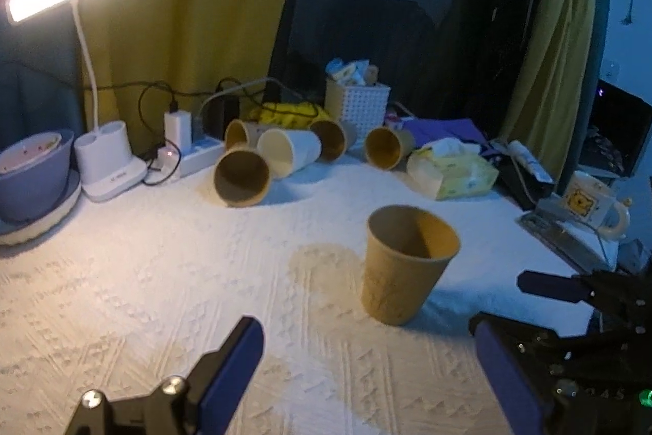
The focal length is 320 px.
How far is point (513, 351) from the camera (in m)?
0.090
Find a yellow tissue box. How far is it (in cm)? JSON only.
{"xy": [467, 175], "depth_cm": 45.0}
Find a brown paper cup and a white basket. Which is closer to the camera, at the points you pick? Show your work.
Brown paper cup: at (399, 238), depth ≈ 27.2 cm
White basket: at (356, 105), depth ≈ 53.6 cm
Depths: 27.2 < 53.6
Closer to the camera: brown paper cup
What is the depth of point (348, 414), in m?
0.191
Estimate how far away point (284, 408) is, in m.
0.185
